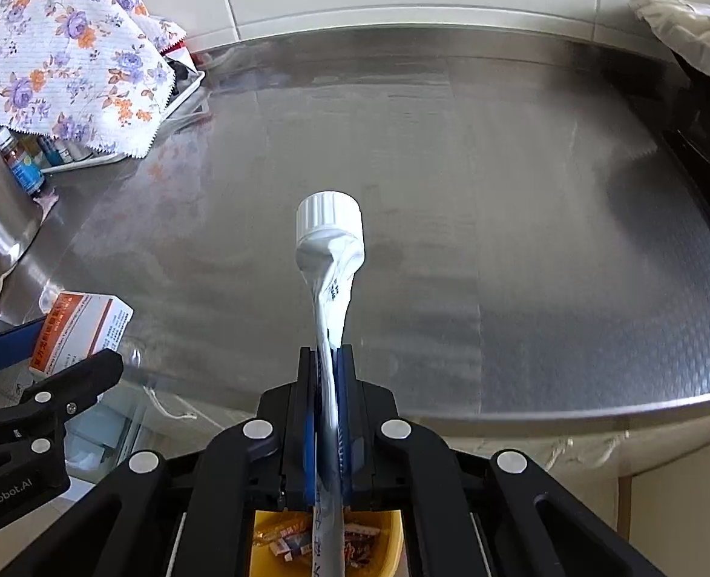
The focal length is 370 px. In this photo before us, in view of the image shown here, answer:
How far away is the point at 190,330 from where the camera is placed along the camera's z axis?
0.242m

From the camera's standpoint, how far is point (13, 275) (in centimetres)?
30.7

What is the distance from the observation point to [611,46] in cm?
39.2

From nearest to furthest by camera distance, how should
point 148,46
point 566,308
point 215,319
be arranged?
1. point 566,308
2. point 215,319
3. point 148,46

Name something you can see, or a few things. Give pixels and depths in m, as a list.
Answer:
- tube (332, 282): 0.124 m

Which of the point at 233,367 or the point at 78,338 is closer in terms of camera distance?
the point at 78,338

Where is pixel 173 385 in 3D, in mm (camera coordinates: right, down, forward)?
(-119, 66, 220)

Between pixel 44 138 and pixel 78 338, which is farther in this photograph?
pixel 44 138

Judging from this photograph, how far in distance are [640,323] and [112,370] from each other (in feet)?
1.019

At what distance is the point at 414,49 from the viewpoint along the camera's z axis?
0.480m

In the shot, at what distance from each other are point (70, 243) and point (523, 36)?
67.0cm

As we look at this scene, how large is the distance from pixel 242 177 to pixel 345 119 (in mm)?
134

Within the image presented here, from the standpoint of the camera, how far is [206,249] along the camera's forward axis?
28.6 cm

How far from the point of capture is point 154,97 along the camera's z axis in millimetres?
411

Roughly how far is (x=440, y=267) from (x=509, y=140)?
18.3 centimetres

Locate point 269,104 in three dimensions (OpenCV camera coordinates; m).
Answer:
(-0.109, -0.238, 0.432)

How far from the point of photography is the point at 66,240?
326mm

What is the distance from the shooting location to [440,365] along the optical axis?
20.9 centimetres
